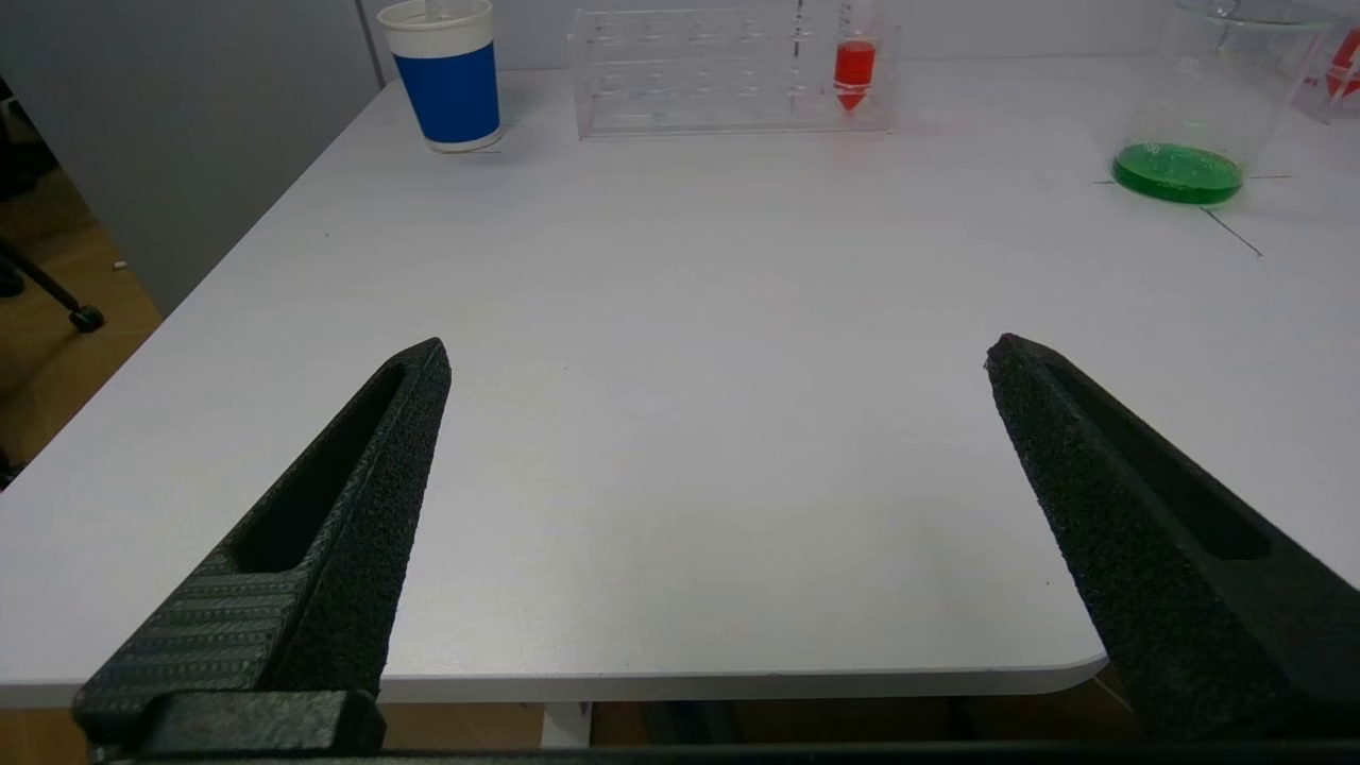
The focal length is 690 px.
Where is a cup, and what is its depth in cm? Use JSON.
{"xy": [441, 44], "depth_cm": 47.5}
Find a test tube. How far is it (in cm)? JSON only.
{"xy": [856, 46], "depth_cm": 49.6}
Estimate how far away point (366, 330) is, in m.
0.36
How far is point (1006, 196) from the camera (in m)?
0.45
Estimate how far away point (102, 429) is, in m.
0.31
